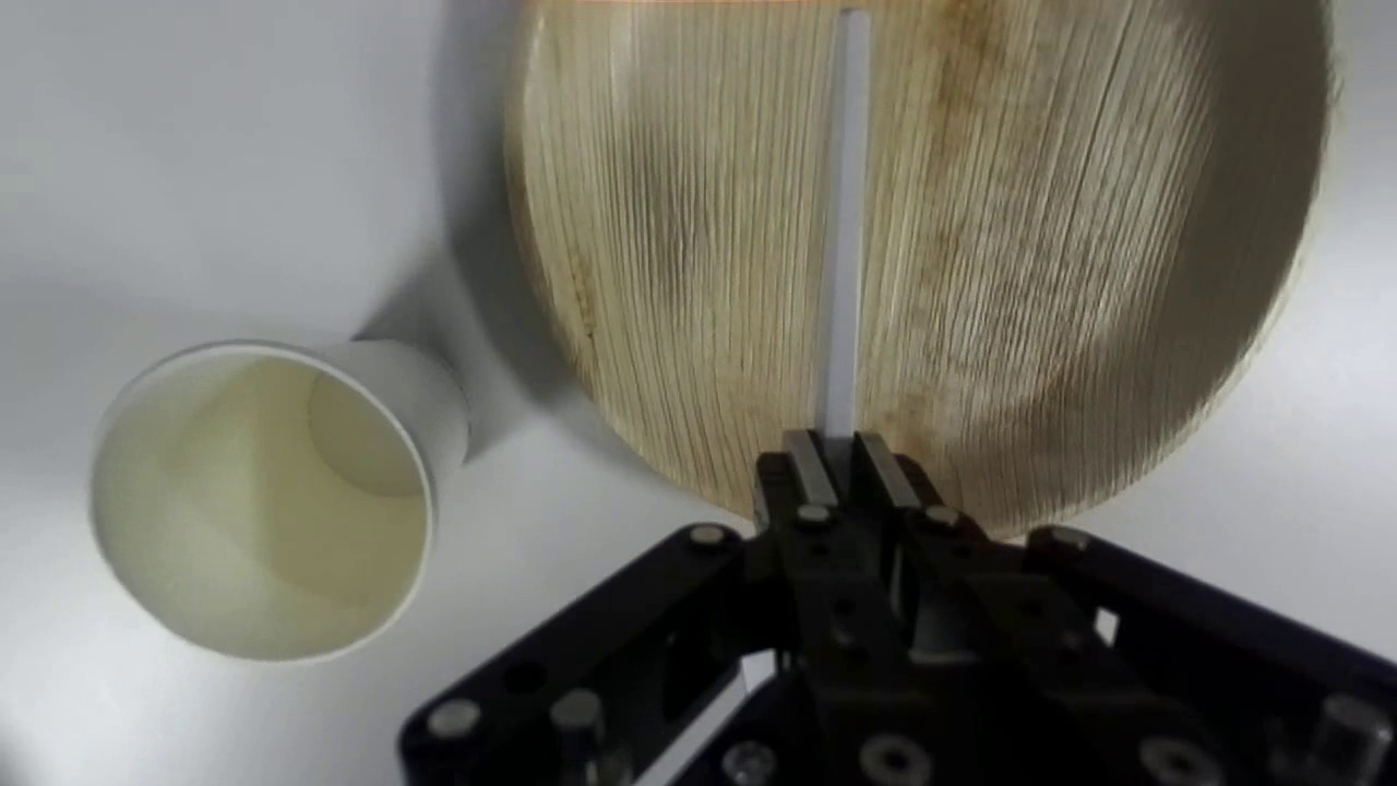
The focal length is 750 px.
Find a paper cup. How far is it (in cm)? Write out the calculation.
Location: (269, 507)
Edge pixels: (88, 501), (433, 501)
Size in pixels = 433 - 88 = 345 px
Physical size ≈ 9.9 cm
Depth = focal length × physical size / size in pixels = 750 × 9.9 / 345 = 21.5 cm
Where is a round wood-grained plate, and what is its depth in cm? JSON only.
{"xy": [693, 284], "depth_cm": 24.6}
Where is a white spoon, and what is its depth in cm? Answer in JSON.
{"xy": [848, 229], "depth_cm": 16.7}
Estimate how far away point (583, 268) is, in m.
0.23
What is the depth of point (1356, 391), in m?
0.28
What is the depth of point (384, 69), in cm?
22.9
